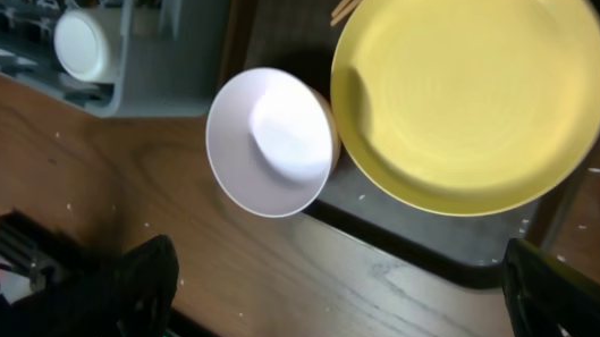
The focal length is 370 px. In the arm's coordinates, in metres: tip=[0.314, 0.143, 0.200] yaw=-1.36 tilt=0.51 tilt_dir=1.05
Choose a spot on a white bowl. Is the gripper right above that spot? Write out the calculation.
White bowl: pixel (273, 143)
Going straight down, the gripper lands at: (438, 156)
Error right in the picture: about -0.149 m
Error up in the picture: about 0.002 m
Picture right, in the arm's axes = (cos(yaw), sin(yaw)) = (cos(-1.36), sin(-1.36)) = (0.209, -0.978)
Picture up, in the arm's axes = (-sin(yaw), cos(yaw)) = (0.978, 0.209)
Move = error right * picture right + error up * picture up = -0.149 * (0.209, -0.978) + 0.002 * (0.978, 0.209) = (-0.029, 0.146) m
Goal = tip + move = (0.314, 0.143) + (-0.029, 0.146) = (0.285, 0.289) m
Length of the move = sqrt((-0.029)^2 + 0.146^2) = 0.149 m
Lined up (within 0.02 m)? 0.149 >= 0.02, so no
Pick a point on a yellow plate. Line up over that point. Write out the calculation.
Yellow plate: pixel (472, 81)
Going straight down, the gripper lands at: (438, 156)
Error right in the picture: about 0.023 m
Error up in the picture: about 0.058 m
Picture right, in the arm's axes = (cos(yaw), sin(yaw)) = (cos(-1.36), sin(-1.36)) = (0.209, -0.978)
Picture up, in the arm's axes = (-sin(yaw), cos(yaw)) = (0.978, 0.209)
Move = error right * picture right + error up * picture up = 0.023 * (0.209, -0.978) + 0.058 * (0.978, 0.209) = (0.062, -0.010) m
Goal = tip + move = (0.314, 0.143) + (0.062, -0.010) = (0.376, 0.133) m
Length of the move = sqrt(0.062^2 + (-0.010)^2) = 0.063 m
Lined up before moving (within 0.02 m)? 0.063 >= 0.02, so no
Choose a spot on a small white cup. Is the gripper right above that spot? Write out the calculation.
Small white cup: pixel (86, 35)
Going straight down, the gripper lands at: (438, 156)
Error right in the picture: about -0.252 m
Error up in the picture: about 0.092 m
Picture right, in the arm's axes = (cos(yaw), sin(yaw)) = (cos(-1.36), sin(-1.36)) = (0.209, -0.978)
Picture up, in the arm's axes = (-sin(yaw), cos(yaw)) = (0.978, 0.209)
Move = error right * picture right + error up * picture up = -0.252 * (0.209, -0.978) + 0.092 * (0.978, 0.209) = (0.037, 0.266) m
Goal = tip + move = (0.314, 0.143) + (0.037, 0.266) = (0.351, 0.409) m
Length of the move = sqrt(0.037^2 + 0.266^2) = 0.269 m
Lined up (within 0.02 m)? 0.269 >= 0.02, so no
